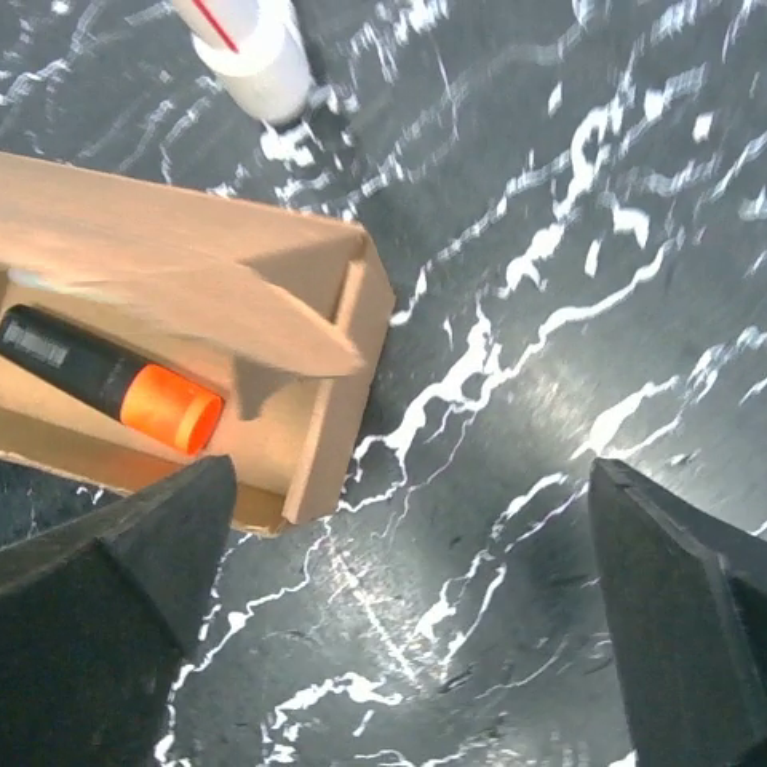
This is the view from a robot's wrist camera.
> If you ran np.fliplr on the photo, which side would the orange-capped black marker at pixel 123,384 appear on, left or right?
right
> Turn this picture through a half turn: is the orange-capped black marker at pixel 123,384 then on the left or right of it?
right
